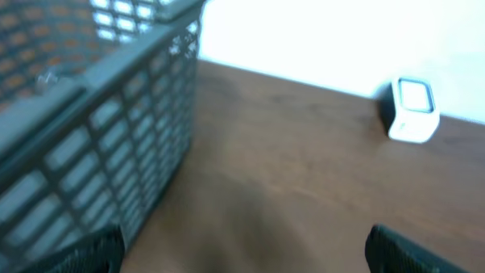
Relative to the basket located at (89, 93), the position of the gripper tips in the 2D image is lower.
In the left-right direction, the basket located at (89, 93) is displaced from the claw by 7.7 cm to the left.
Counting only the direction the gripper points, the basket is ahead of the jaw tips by 5.9 cm.
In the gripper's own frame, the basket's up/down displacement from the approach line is 3.8 cm up.
